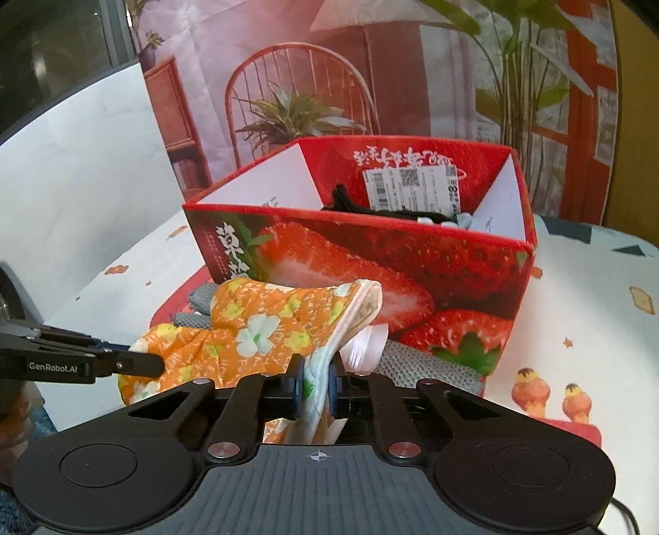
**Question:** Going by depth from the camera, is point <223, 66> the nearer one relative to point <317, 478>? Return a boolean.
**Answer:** false

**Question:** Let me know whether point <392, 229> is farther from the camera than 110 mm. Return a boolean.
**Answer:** true

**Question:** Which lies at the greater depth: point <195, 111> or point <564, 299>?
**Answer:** Point <195, 111> is further.

